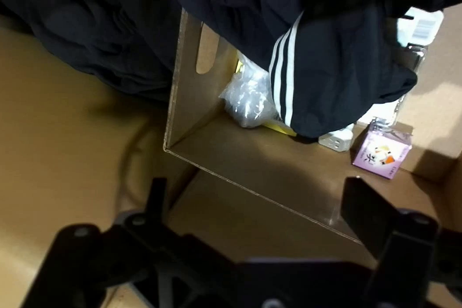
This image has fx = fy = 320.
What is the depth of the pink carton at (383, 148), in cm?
50.3
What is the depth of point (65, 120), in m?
0.47
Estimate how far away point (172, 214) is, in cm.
41.2
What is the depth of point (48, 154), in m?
0.43
